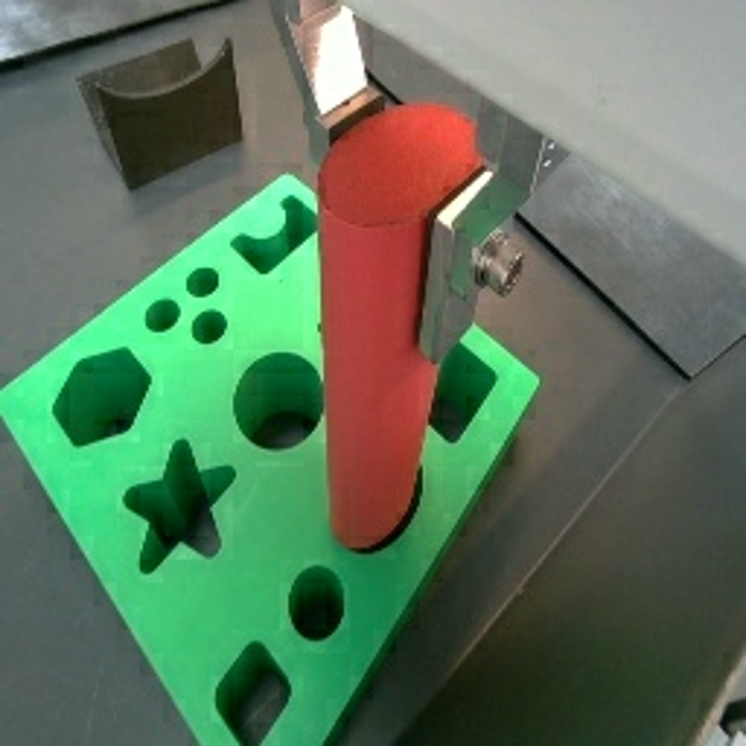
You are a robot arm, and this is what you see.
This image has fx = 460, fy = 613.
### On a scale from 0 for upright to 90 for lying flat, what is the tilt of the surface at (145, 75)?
39°.

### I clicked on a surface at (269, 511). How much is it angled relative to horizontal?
1°.

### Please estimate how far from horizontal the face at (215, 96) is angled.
89°.

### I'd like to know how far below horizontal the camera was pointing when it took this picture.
52°.

